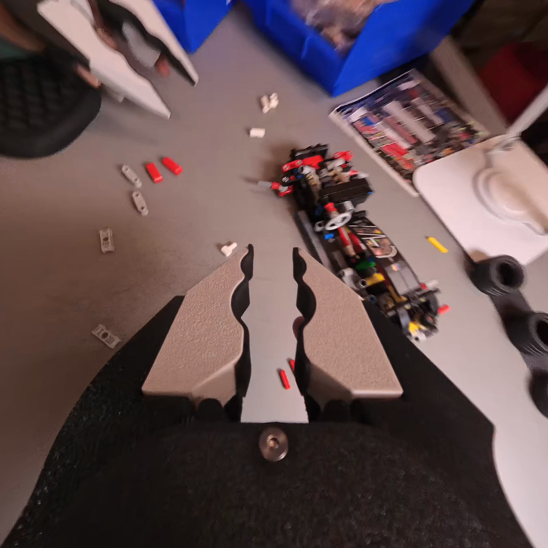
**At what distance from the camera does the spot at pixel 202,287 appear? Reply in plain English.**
I'd estimate 0.100 m.

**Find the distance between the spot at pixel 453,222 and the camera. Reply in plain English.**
That's 0.298 m.

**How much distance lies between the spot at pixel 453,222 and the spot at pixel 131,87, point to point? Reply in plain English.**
Roughly 0.369 m.

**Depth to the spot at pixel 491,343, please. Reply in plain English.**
The depth is 0.254 m.

